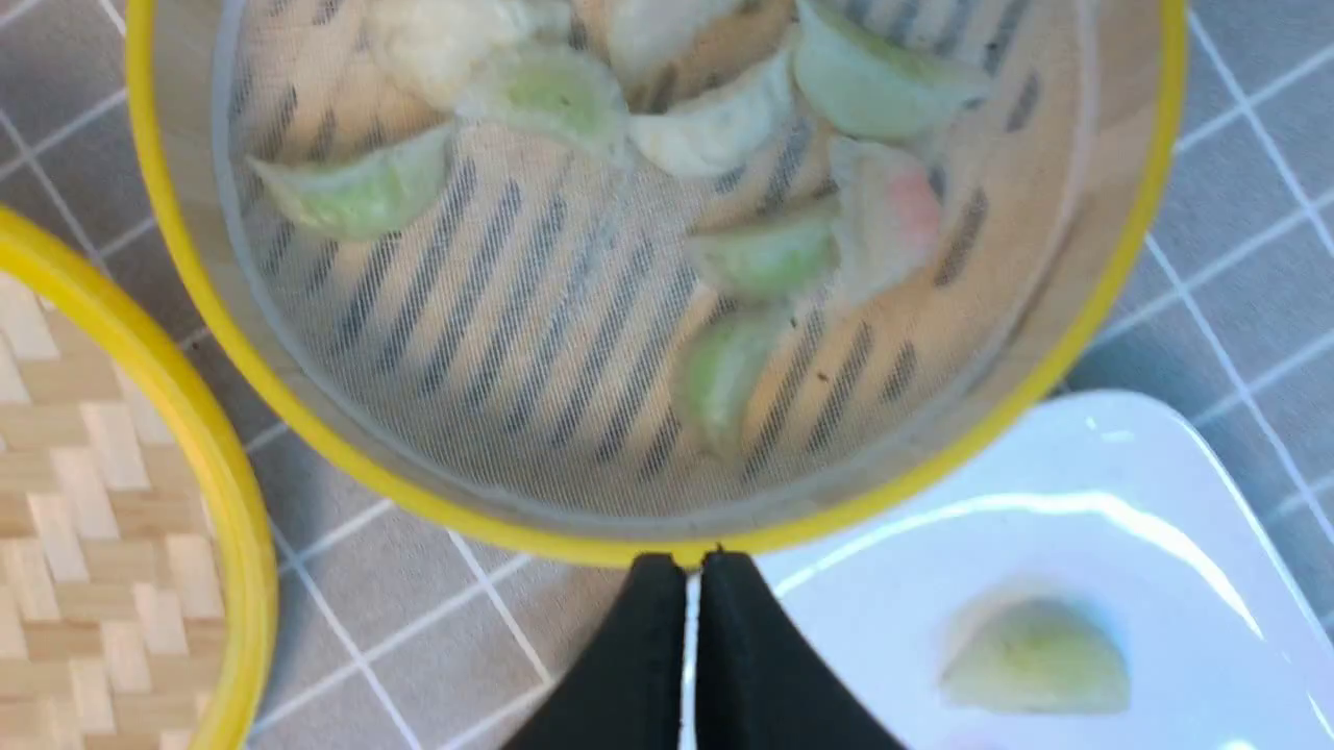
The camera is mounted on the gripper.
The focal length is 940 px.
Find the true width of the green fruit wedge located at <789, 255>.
~23 millimeters
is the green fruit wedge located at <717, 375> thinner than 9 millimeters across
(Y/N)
N
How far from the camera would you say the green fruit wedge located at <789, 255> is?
~257 millimeters
